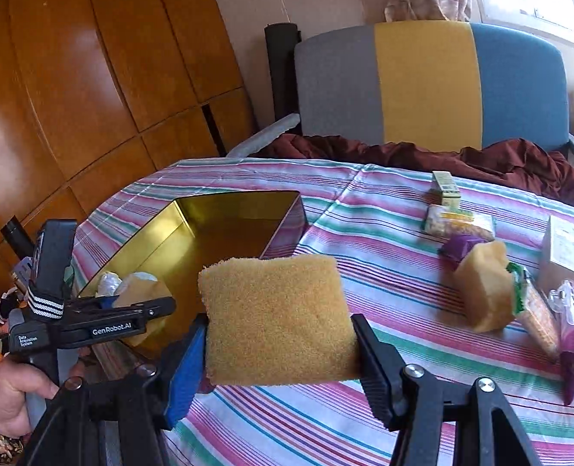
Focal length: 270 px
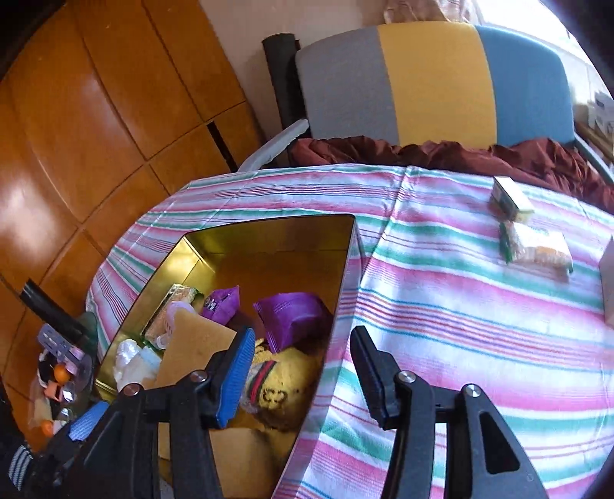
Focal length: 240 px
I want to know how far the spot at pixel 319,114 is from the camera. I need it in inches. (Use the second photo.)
~32 inches

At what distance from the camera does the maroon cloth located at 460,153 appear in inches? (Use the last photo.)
~11 inches

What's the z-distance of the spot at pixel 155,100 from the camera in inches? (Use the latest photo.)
~27 inches

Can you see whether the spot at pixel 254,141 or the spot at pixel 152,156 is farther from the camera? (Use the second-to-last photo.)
the spot at pixel 152,156

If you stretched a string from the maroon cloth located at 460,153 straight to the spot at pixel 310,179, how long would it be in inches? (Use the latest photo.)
~11 inches

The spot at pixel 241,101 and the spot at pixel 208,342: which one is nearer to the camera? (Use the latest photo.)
the spot at pixel 208,342

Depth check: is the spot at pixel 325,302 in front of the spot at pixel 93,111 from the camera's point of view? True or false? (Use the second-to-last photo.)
true

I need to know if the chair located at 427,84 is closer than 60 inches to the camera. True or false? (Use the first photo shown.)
true

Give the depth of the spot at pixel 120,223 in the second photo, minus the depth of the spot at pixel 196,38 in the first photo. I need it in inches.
-14 inches

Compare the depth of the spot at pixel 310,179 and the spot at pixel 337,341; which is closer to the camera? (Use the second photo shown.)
the spot at pixel 337,341

